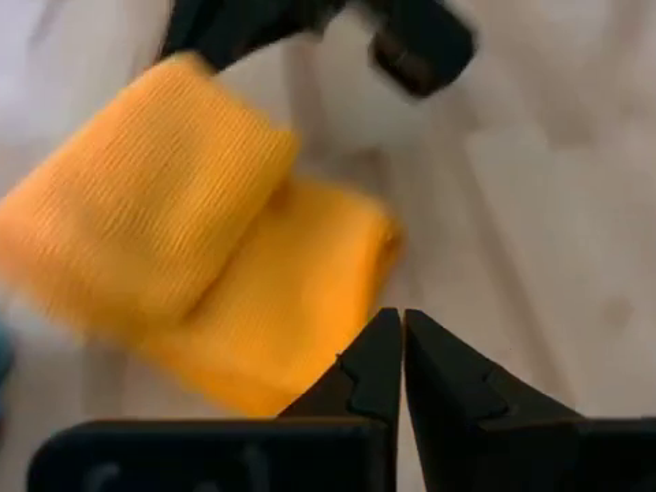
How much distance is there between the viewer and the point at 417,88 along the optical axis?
222 millimetres

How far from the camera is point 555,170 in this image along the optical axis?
21.5 centimetres

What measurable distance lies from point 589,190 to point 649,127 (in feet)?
0.20

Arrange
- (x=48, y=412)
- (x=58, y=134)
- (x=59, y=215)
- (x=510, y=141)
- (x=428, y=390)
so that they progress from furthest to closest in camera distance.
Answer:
(x=58, y=134) → (x=510, y=141) → (x=48, y=412) → (x=59, y=215) → (x=428, y=390)

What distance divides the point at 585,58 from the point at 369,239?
19.5 cm

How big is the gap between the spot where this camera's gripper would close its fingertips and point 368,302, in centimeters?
6.8

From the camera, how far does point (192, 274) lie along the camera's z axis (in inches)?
6.27

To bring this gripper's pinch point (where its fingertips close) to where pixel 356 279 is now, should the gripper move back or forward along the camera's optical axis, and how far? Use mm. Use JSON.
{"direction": "forward", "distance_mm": 69}

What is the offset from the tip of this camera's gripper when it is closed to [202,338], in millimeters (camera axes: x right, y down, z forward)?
(-64, 14, 59)

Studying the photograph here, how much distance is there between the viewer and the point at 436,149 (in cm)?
23.1

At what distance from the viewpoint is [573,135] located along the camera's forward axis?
0.23 m

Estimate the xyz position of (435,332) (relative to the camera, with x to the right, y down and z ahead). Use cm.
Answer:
(2.2, 1.8, 8.8)

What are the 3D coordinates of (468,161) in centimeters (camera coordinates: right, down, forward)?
(7.2, -4.3, 22.4)

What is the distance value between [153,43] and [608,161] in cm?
29.1

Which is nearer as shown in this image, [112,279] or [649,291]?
[112,279]

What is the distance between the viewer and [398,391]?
6.5cm

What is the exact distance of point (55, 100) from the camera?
0.28m

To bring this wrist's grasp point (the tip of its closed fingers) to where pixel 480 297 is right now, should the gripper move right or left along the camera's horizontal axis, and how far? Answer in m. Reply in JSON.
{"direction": "right", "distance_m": 0.048}

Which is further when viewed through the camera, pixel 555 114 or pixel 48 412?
pixel 555 114

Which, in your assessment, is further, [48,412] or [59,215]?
[48,412]

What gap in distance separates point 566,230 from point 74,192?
19.8 cm

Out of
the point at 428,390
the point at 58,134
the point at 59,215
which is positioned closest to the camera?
the point at 428,390

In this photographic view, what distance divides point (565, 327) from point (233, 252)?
0.453 ft

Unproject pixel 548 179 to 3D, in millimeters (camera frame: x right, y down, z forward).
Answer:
(110, -33, 212)

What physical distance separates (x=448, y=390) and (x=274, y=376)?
10.9 cm

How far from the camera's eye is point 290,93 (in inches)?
10.42

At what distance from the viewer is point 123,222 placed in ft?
0.49
